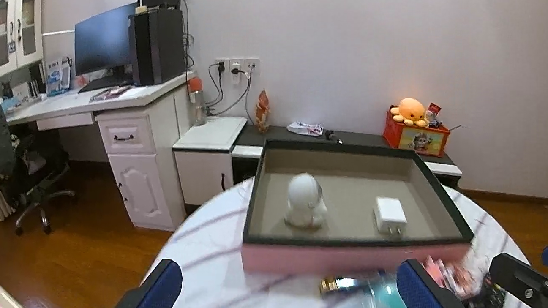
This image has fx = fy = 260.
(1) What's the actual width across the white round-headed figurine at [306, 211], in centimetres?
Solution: 4.7
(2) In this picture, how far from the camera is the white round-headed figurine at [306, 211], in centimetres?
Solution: 32.6
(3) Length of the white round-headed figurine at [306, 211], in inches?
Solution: 2.8
